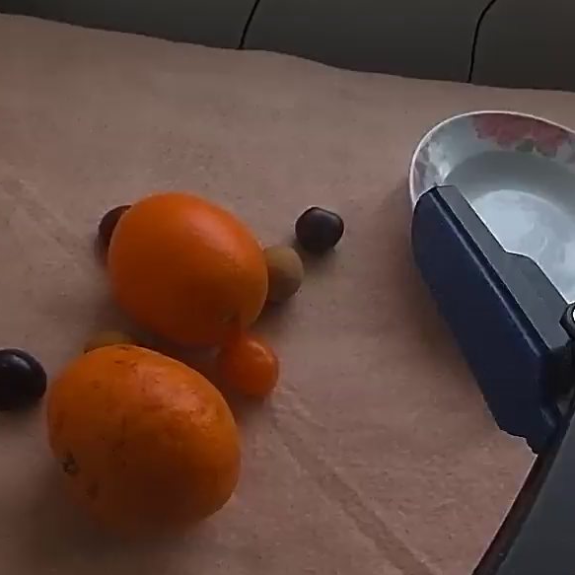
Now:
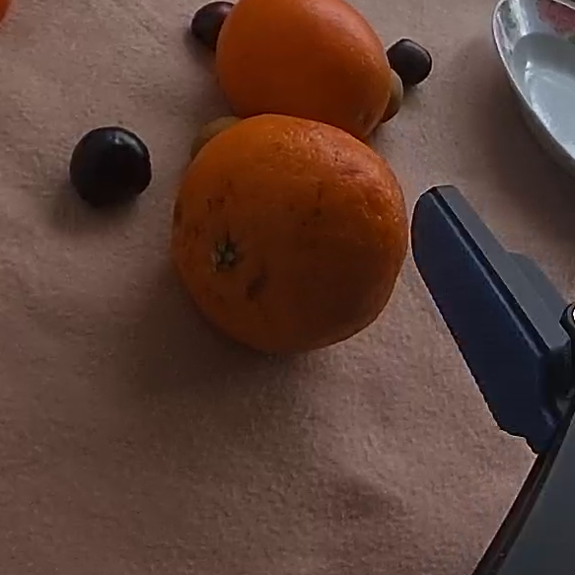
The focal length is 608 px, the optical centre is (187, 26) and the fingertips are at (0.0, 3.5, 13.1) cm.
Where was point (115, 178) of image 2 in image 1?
[14, 389]
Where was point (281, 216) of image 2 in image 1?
[96, 443]
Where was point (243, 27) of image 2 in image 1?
[120, 247]
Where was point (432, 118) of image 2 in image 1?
[347, 280]
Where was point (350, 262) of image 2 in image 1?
[159, 479]
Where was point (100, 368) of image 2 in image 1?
[2, 543]
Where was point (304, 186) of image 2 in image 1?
[110, 422]
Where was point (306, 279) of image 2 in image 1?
[126, 491]
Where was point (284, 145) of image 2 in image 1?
[101, 384]
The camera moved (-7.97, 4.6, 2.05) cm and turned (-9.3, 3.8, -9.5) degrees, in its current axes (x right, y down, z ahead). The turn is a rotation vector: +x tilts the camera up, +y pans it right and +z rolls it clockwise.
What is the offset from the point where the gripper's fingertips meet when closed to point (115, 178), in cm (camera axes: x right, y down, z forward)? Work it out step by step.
Same point in image 1: (14, 389)
Lens distortion: too large to triangulate
Depth by eye ≈ 19.3 cm
Right of the camera ≈ -2.3 cm
Down from the camera ≈ 5.0 cm
From the fingertips = (right, down, depth) − fingertips = (-2.3, 5.0, 19.3) − (0.0, 3.5, 13.1) = (-2.3, 1.5, 6.2) cm
Between the fingers? no
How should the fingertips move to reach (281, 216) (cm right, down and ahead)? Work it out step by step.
Same point in image 1: (96, 443)
Lens distortion: too large to triangulate
Depth by eye ≈ 14.5 cm
Right of the camera ≈ 2.3 cm
Down from the camera ≈ 4.7 cm
From the fingertips = (right, down, depth) − fingertips = (2.3, 4.7, 14.5) − (0.0, 3.5, 13.1) = (2.3, 1.2, 1.4) cm
Between the fingers? maybe
